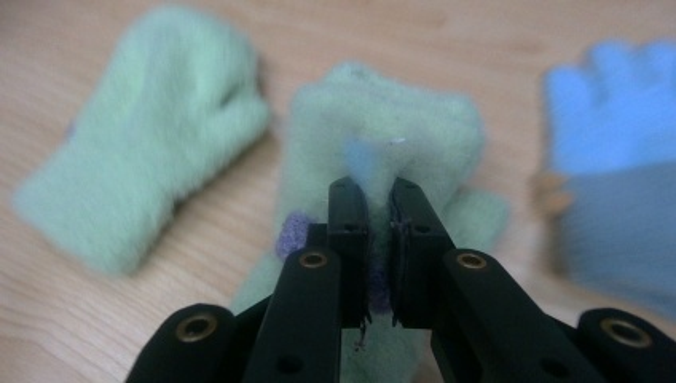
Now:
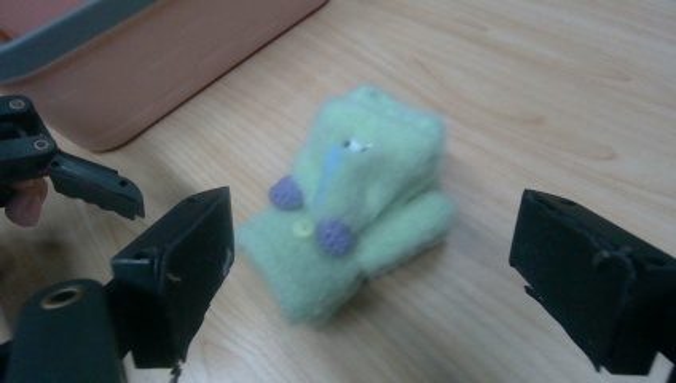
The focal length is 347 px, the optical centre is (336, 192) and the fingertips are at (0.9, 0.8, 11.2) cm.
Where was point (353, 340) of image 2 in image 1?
[176, 276]
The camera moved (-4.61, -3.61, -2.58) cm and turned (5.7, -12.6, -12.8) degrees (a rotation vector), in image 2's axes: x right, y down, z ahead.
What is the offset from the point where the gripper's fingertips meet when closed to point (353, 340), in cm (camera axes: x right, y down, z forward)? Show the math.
Match in image 1: (176, 276)
Lens distortion: small
Without the rotation = (176, 276) rotated by (-5.7, 12.6, 12.8) degrees = (241, 278)
Shift in x = 241 - 353 = -112 px
Pixels from centre = 241 - 336 = -95 px
Depth = (focal length * move right - pixels from centre * move ahead) / shift = (347 * (-4.61) - (-95) * (-2.58)) / (-112) = (-1599.67 - 245.1) / (-112) = -1844.77 / (-112) = 16.5 cm
Right of the camera = (x - centre x) * depth / focal length = (353 - 336) * 16.5 / 347 = 0.8 cm
Down from the camera = (y - centre y) * depth / focal length = (340 - 192) * 16.5 / 347 = 7.0 cm
Offset = (right, down, depth) - fingertips = (0.8, 7.0, 16.5) - (0.9, 0.8, 11.2) = (-0.1, 6.2, 5.3) cm
Between the fingers? no
